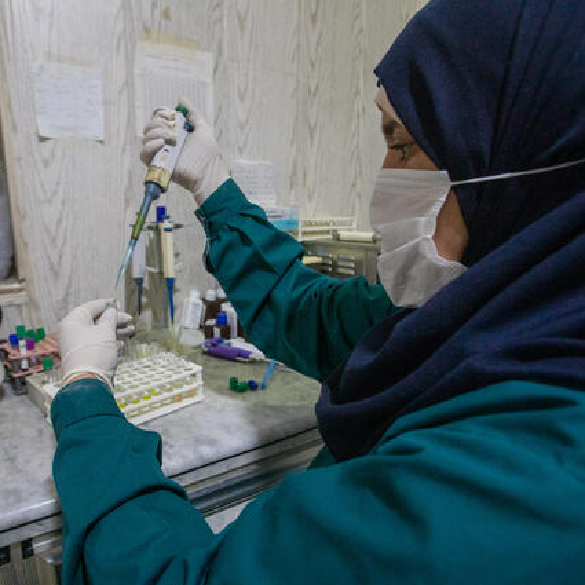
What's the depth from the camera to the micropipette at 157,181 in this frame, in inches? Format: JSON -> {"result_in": 27.5}
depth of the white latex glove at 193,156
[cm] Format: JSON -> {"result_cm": 74.6}
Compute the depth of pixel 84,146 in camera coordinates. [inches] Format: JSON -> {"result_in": 33.9}
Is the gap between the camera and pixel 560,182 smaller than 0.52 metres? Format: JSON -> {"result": true}
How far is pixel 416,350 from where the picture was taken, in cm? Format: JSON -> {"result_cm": 42.5}
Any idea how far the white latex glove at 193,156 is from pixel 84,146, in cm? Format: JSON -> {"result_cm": 23.4}
